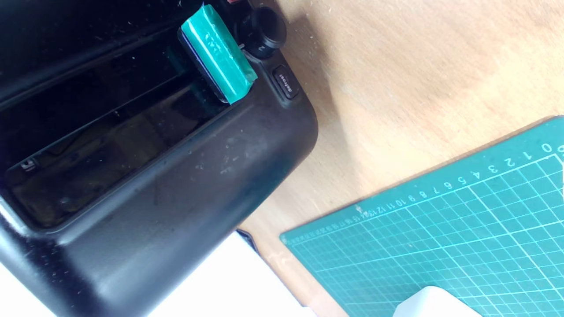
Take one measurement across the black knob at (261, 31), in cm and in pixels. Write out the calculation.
Real size: about 3.0 cm
Edge pixels: (247, 16), (276, 48)
Apparent size = sqrt((276 - 247)^2 + (48 - 16)^2) = 43 px
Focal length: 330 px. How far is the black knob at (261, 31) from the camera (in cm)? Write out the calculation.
Distance from the camera = focal length * real size / apparent size = 330 * 3.0 / 43 = 23.0 cm
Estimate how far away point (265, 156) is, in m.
0.239
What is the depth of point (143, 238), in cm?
17.8
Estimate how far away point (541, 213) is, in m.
0.235
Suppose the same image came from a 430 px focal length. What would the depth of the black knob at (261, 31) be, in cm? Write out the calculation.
Distance from the camera = focal length * real size / apparent size = 430 * 3.0 / 43 = 30.0 cm
